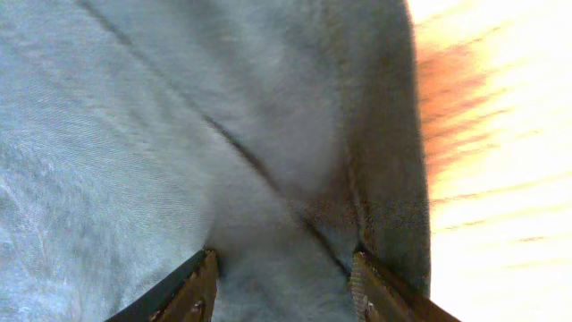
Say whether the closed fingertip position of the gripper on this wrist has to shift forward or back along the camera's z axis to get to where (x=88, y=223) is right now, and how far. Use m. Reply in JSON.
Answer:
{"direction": "forward", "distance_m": 0.019}

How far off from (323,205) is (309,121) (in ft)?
0.086

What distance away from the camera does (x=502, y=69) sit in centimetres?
7.3

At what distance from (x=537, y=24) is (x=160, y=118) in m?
0.106

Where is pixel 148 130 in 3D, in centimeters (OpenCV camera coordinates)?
(-4.5, -1.0, 9.6)

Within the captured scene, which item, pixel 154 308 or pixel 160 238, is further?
pixel 160 238

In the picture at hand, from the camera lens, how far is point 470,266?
90mm

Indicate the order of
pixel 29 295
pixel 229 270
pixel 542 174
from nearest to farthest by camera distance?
pixel 542 174 < pixel 229 270 < pixel 29 295

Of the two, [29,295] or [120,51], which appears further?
[29,295]

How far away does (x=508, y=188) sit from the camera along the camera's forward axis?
0.081m

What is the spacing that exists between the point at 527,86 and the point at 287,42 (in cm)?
6.3

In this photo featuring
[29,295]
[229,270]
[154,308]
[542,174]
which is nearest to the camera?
[154,308]

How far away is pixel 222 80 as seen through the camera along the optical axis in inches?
3.36

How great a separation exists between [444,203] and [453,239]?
0.041 feet

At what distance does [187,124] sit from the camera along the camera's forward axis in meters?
0.092

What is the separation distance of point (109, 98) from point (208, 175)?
0.139ft

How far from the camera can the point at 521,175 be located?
0.261 feet

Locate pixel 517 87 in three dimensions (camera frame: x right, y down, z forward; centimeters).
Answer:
(6.0, -1.9, 7.4)

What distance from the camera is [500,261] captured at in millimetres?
87

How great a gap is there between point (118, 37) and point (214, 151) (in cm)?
4.7

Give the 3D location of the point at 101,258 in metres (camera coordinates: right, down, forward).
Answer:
(-0.074, 0.040, 0.116)

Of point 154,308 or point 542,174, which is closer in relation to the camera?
point 154,308

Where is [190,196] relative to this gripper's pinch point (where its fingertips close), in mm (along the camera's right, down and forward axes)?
(-31, -22, 4)

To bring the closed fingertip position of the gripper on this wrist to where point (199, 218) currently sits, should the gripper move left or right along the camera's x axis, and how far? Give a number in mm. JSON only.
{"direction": "left", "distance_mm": 29}

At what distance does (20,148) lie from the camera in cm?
10.9

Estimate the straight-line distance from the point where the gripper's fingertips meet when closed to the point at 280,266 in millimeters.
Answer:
4

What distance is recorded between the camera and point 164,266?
0.108 meters
